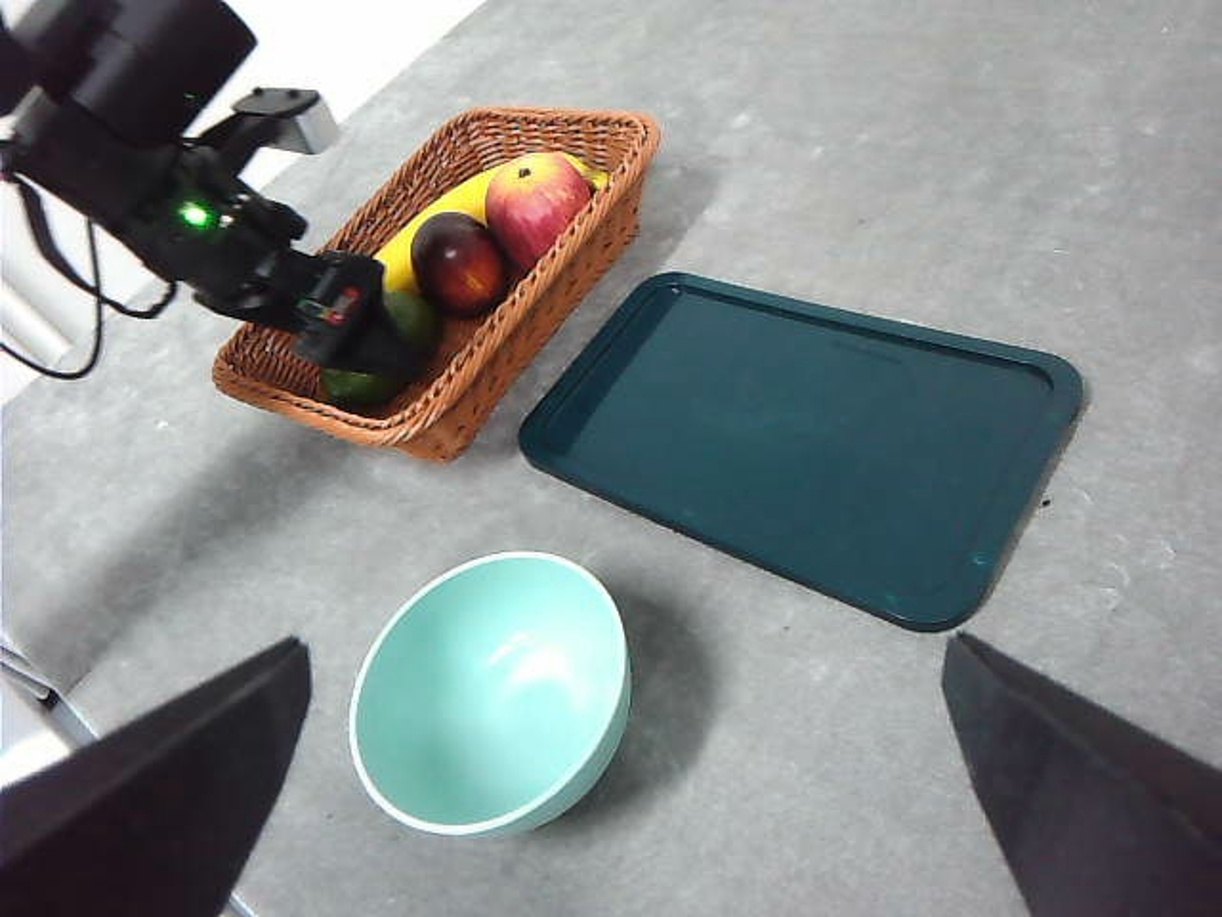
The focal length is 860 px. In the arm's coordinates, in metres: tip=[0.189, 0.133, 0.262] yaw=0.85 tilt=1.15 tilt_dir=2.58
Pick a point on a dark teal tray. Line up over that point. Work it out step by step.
Dark teal tray: at (812, 442)
Going straight down, the gripper lands: below the picture
Gap right in the picture ~ 0.022 m
Gap up in the picture ~ 0.246 m
Picture right, in the arm's axes = (cos(yaw), sin(yaw)) = (cos(0.85), sin(0.85)) = (0.660, 0.751)
Picture up, in the arm's axes = (-sin(yaw), cos(yaw)) = (-0.751, 0.660)
Move = gap right * picture right + gap up * picture up = 0.022 * (0.660, 0.751) + 0.246 * (-0.751, 0.660) = (-0.170, 0.179) m
Goal = tip + move = (0.189, 0.133) + (-0.170, 0.179) = (0.019, 0.312) m
Distance to move = sqrt((-0.170)**2 + 0.179**2) = 0.247 m
Lined up to begin with (within 0.02 m)? 0.247 >= 0.02, so no
